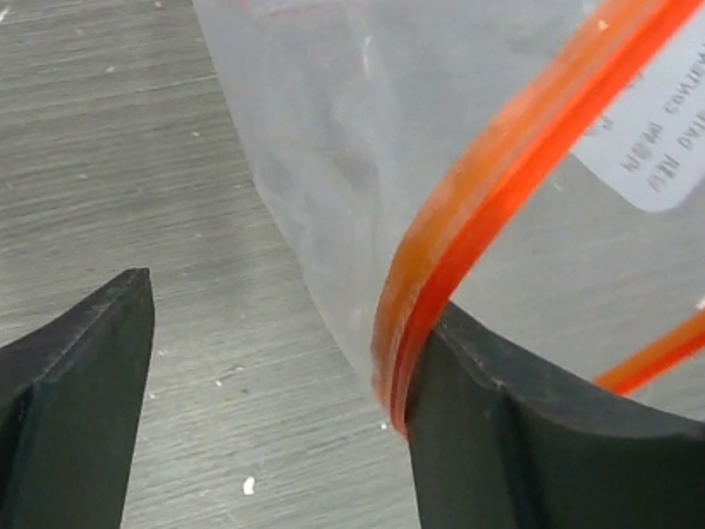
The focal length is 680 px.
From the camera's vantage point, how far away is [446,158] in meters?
0.381

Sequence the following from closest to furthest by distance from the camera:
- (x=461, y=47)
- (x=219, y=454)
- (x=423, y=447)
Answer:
1. (x=423, y=447)
2. (x=219, y=454)
3. (x=461, y=47)

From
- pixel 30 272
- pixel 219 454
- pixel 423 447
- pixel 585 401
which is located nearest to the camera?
pixel 585 401

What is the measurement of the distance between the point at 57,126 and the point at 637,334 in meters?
0.355

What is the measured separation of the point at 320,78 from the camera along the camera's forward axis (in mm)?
358

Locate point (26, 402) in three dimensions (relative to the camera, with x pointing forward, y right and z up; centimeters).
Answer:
(7.6, -3.8, -1.6)

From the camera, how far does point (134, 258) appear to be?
33.7 cm

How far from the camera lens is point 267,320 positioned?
1.181 feet

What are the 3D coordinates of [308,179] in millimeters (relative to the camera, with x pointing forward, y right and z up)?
(359, -24, 46)

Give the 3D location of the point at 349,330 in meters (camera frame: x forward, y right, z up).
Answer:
(0.375, -0.002, -0.036)

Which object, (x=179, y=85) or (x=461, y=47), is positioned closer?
(x=179, y=85)

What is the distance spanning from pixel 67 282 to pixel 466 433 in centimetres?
28.1

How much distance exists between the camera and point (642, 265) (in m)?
0.430

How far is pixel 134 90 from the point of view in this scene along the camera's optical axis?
33.2 centimetres

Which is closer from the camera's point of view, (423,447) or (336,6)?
(423,447)

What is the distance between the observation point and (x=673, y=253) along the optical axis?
436mm

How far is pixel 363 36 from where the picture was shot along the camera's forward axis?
14.35 inches

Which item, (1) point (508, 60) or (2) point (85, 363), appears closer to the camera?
(2) point (85, 363)

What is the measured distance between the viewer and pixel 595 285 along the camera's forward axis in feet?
1.378

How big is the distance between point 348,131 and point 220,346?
0.438ft

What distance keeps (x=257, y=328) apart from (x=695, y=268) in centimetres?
27.8

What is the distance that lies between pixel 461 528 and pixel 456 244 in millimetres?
43

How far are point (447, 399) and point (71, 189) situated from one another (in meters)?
0.276
